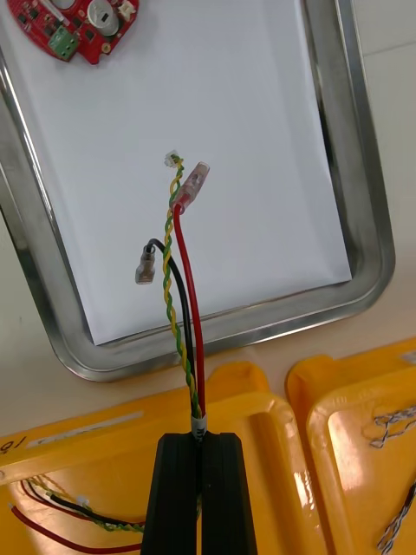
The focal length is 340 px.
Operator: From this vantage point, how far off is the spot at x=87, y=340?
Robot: Maybe 0.270 meters.
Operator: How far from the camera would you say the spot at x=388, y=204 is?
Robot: It's roughly 0.270 meters from the lens.
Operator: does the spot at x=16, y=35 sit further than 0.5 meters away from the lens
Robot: No
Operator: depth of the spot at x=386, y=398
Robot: The camera is 0.299 meters from the spot at x=386, y=398.
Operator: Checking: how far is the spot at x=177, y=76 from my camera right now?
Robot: I'd estimate 0.242 meters.
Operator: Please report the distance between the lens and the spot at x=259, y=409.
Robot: The depth is 0.223 meters.
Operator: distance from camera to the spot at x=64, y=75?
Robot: Close to 0.239 meters.
